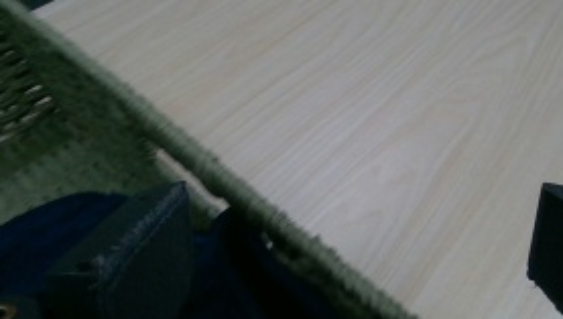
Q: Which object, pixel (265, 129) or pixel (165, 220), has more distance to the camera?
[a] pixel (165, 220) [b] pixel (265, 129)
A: [b] pixel (265, 129)
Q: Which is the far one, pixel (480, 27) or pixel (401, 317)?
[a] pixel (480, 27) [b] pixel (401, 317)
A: [a] pixel (480, 27)
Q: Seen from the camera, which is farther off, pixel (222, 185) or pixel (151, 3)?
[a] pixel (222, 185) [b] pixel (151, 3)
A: [b] pixel (151, 3)
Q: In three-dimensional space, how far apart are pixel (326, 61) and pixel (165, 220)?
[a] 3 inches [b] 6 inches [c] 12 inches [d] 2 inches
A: [c] 12 inches
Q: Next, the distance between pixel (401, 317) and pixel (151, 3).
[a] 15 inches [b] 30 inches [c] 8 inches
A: [a] 15 inches
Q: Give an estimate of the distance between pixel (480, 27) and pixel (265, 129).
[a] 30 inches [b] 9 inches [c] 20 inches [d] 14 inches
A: [b] 9 inches
